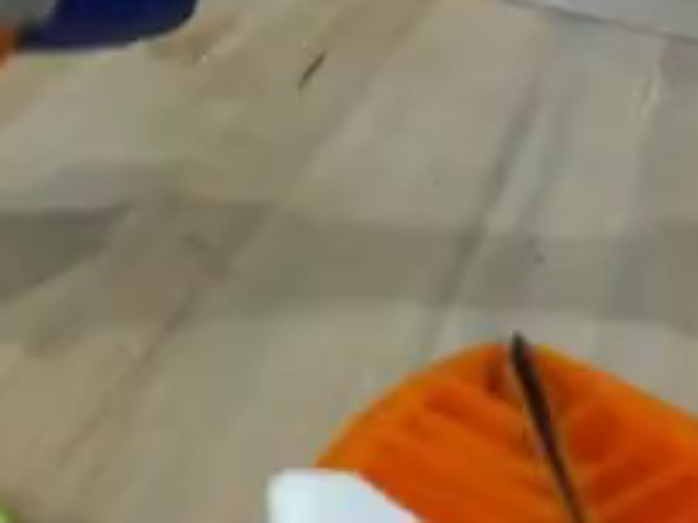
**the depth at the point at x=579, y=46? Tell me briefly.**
Roughly 76.9 centimetres.

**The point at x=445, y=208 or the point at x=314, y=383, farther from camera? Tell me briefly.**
I think the point at x=445, y=208.

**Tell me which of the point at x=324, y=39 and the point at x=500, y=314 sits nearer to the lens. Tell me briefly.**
Looks like the point at x=500, y=314.

